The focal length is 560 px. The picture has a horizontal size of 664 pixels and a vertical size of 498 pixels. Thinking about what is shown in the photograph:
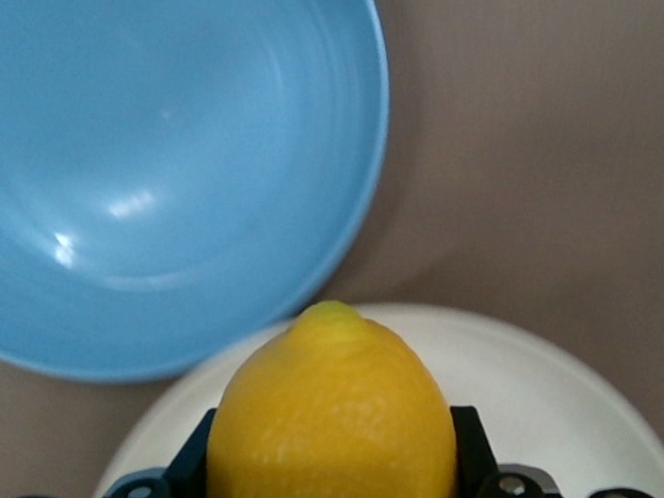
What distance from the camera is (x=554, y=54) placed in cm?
20.7

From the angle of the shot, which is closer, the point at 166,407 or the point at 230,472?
the point at 230,472

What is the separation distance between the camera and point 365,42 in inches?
7.66

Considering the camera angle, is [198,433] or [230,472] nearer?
[230,472]

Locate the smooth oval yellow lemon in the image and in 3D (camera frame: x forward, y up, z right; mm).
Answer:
(333, 449), at (117, -41, 0)

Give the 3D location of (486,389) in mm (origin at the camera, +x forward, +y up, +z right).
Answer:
(200, -51, 55)

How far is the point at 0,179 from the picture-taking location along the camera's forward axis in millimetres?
221

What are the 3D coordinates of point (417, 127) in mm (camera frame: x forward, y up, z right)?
(214, 47, 33)

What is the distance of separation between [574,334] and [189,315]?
0.485 ft

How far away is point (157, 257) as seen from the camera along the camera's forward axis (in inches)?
8.68

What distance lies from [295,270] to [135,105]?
89mm

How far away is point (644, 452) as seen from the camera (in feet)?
0.61

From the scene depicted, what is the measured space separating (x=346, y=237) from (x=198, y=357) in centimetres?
6.8

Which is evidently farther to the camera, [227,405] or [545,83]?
[545,83]

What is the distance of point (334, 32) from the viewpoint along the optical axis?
0.20m

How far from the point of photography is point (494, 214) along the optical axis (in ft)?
0.70

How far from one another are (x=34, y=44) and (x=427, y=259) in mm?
170

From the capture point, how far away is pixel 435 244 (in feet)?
0.71
